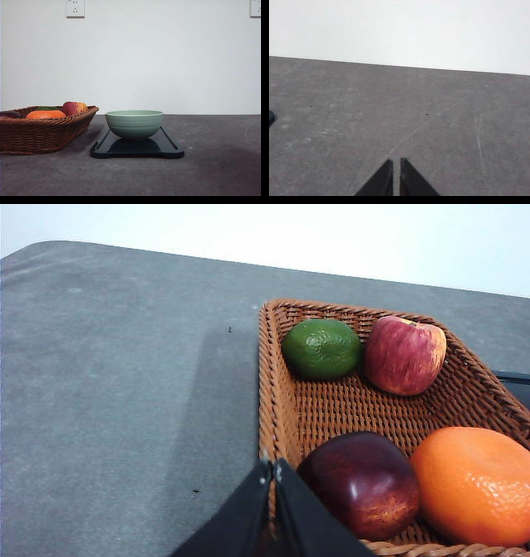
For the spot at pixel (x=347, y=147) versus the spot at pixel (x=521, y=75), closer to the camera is the spot at pixel (x=347, y=147).
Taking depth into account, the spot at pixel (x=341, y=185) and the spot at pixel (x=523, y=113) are 16.1 inches apart.
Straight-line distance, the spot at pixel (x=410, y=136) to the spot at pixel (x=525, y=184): 7.0 inches.
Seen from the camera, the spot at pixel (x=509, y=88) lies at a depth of 25.1 inches.
